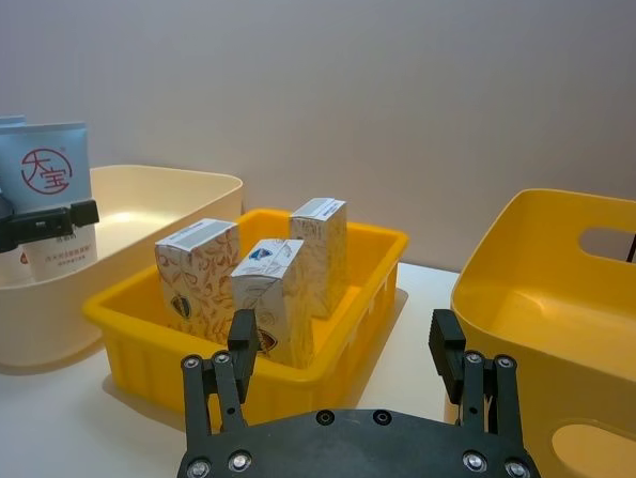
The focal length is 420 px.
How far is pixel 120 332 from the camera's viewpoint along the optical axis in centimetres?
26.4

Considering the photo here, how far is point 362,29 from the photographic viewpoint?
449 mm

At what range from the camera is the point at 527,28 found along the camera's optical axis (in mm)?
394

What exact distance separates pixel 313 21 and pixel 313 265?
0.281 meters

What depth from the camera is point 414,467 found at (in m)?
0.105

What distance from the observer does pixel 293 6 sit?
0.469 meters

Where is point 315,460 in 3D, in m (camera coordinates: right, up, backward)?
(-0.001, -0.057, -0.108)

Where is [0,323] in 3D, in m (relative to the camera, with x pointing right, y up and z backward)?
(-0.229, -0.061, -0.300)

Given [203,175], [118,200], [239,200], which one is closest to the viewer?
[239,200]

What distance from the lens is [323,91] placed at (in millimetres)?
491

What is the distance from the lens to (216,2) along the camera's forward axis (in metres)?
0.502

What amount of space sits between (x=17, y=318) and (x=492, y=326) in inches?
15.39

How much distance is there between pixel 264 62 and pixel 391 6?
16.2 centimetres

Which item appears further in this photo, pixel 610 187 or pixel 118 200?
pixel 118 200

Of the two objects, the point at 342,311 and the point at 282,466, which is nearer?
the point at 282,466

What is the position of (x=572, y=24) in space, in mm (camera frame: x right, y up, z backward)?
(232, 197, -379)

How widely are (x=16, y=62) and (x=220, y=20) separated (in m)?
0.409

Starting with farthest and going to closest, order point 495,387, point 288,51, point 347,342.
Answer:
point 288,51, point 347,342, point 495,387

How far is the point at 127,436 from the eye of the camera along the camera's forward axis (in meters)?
0.274

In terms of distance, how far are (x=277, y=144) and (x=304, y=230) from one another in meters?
0.211

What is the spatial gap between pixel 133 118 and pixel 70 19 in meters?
0.162

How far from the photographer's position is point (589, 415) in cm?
17.1

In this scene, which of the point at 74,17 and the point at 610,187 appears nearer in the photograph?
the point at 610,187
